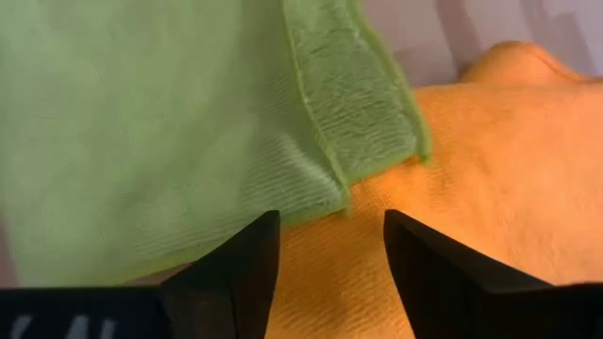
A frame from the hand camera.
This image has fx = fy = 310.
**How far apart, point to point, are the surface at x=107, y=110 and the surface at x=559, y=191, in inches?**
roughly 7.9 inches

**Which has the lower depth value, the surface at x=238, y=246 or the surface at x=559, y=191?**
the surface at x=238, y=246

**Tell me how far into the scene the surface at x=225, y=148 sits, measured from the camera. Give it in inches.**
roughly 5.2 inches

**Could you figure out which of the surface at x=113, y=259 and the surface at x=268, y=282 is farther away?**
the surface at x=113, y=259

